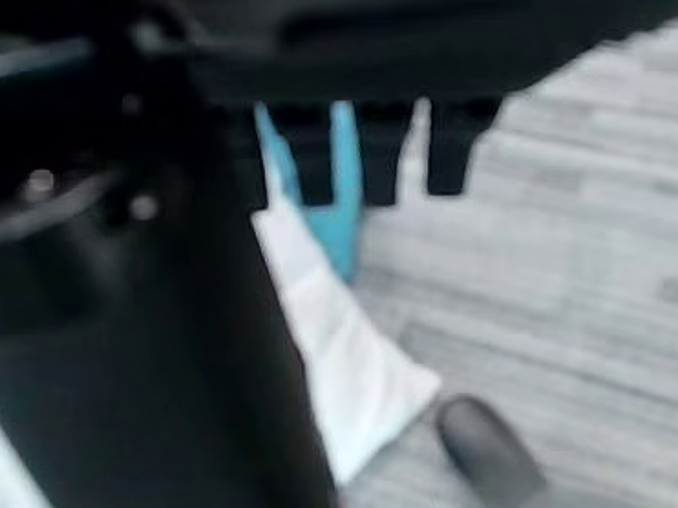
**Question:** what depth is point (293, 476) at
[cm] Use a full sentence.
**Answer:** Seen from the camera, point (293, 476) lies at a depth of 9.0 cm.

**Question:** How far into the scene is point (344, 95), counting from the camera? [cm] Use a full sentence.
**Answer:** The distance between the lens and point (344, 95) is 7.2 cm.

**Question:** Which of these two is further from the camera: point (481, 130), point (434, 402)? Use a full sentence.
**Answer:** Between point (481, 130) and point (434, 402), the one lying at greater depth is point (434, 402).

